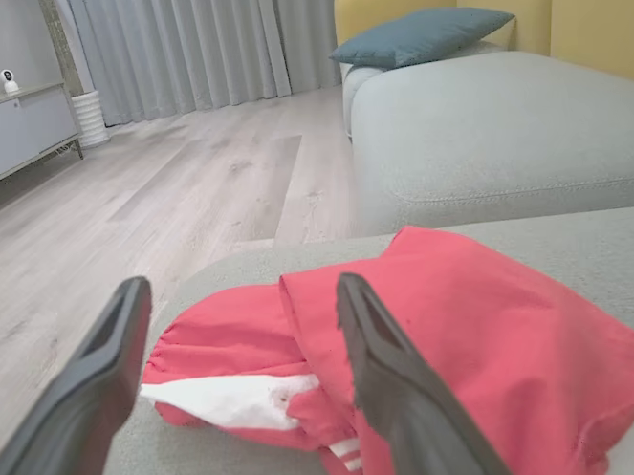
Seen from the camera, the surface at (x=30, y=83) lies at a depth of 289.7 cm.
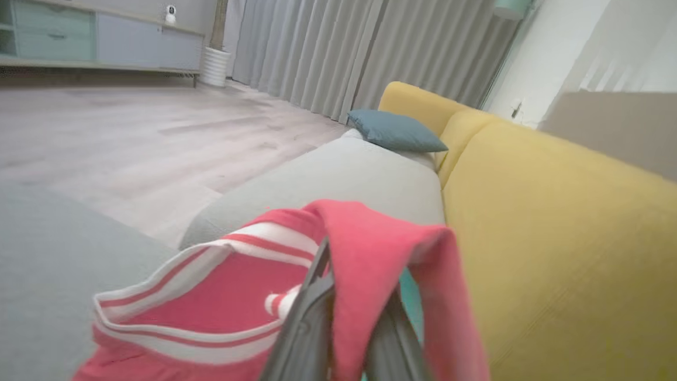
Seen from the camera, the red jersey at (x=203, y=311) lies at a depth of 12.4 cm.
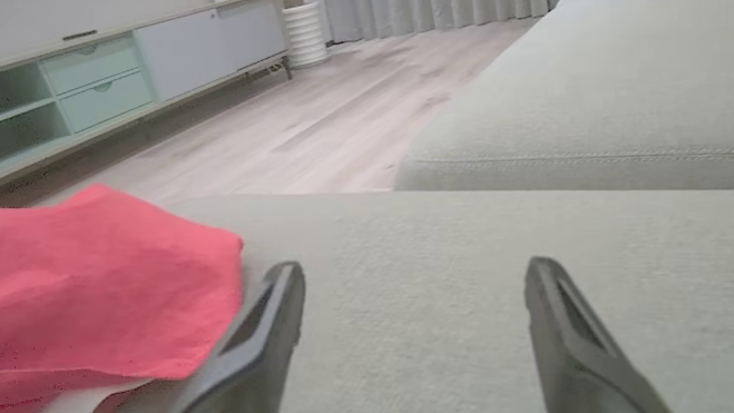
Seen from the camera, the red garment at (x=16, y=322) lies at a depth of 27.0 cm.
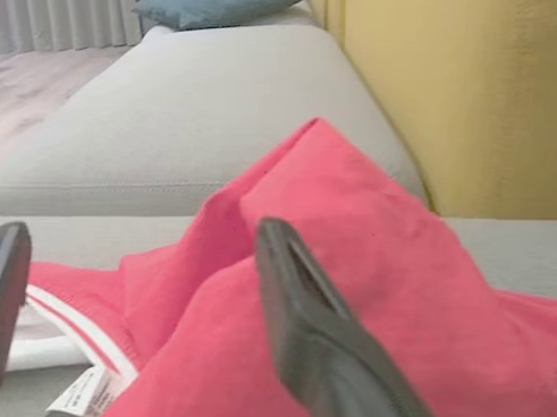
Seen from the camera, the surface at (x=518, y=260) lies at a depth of 41.0 cm.
